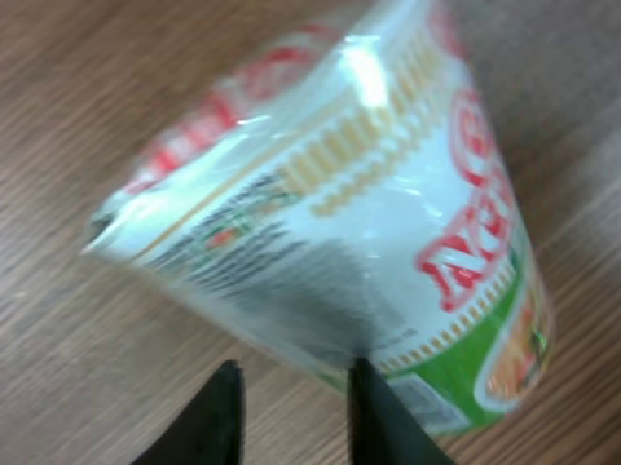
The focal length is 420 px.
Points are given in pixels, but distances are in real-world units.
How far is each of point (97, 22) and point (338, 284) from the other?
4.46 inches

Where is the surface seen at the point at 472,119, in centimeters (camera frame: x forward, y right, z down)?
(9.1, 3.5, -2.4)

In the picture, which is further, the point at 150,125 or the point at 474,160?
the point at 150,125

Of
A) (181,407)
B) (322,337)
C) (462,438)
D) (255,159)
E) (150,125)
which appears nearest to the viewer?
(255,159)

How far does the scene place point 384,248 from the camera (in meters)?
0.087

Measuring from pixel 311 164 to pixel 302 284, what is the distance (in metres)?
0.026

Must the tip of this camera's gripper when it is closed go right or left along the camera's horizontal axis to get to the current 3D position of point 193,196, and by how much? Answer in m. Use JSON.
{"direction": "left", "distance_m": 0.018}

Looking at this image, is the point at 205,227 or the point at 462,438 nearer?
the point at 205,227

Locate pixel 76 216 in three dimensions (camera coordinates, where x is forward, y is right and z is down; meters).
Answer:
(0.141, -0.080, -0.006)

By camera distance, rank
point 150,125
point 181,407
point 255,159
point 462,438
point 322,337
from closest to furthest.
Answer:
point 255,159
point 322,337
point 150,125
point 181,407
point 462,438

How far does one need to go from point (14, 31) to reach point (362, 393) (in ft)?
0.470

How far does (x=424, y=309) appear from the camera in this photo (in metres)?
0.094

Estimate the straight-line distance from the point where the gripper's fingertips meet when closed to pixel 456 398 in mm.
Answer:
43

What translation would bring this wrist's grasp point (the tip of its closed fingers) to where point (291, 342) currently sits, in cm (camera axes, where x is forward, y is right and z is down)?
(0.5, -0.1, -0.8)

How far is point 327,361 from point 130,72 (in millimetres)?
109

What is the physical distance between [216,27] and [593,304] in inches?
8.10

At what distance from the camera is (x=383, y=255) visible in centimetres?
8.7

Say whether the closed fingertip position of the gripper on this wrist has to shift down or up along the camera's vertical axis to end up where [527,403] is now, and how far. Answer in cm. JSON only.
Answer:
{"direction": "down", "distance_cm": 5.1}

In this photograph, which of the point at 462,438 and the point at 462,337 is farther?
the point at 462,438

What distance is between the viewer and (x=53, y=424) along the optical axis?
0.513 feet

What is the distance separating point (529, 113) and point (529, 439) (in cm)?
16.3

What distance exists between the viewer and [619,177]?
188 millimetres

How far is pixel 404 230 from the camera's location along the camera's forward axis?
3.40 inches

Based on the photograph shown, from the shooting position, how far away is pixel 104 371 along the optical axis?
15.6 centimetres

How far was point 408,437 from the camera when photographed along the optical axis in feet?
0.201

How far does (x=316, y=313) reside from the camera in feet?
0.303

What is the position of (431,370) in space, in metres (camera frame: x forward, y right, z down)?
(0.102, 0.029, 0.033)
